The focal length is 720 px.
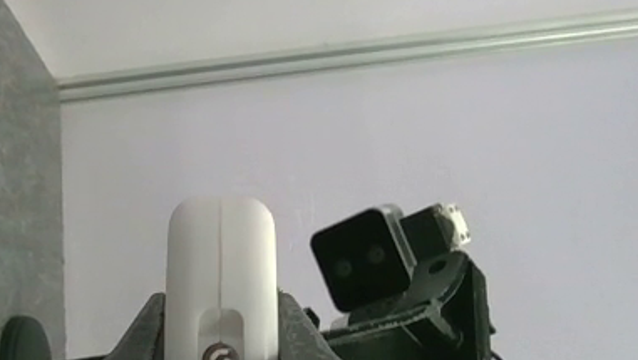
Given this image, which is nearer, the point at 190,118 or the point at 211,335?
the point at 211,335

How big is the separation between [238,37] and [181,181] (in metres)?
0.209

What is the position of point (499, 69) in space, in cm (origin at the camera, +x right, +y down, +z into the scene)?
(24.8, -15.3, 105.0)

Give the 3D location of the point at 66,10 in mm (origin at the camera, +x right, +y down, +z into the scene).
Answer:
(-309, -207, 862)

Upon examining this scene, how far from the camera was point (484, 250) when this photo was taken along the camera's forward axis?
95.5 centimetres

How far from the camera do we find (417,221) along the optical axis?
1.114 ft

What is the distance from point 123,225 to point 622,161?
0.667 meters

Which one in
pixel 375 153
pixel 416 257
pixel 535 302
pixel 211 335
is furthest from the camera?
pixel 375 153

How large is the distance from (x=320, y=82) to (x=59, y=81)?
1.210 ft

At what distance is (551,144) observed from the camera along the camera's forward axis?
1.011 metres

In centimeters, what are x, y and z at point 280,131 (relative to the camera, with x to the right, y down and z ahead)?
(-5.6, -6.6, 100.6)

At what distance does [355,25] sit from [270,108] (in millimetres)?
160

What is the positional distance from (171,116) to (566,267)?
1.838 ft

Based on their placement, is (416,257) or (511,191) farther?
(511,191)

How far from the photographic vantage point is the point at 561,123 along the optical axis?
1.023 metres

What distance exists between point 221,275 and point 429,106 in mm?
937

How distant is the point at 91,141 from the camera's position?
3.228ft

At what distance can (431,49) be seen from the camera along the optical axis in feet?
3.429

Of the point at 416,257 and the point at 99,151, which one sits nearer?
the point at 416,257

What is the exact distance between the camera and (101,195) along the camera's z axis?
0.954 metres

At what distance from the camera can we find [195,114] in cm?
101.0

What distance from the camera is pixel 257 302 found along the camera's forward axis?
111 millimetres

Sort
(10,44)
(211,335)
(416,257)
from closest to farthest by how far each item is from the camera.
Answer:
(211,335) → (416,257) → (10,44)
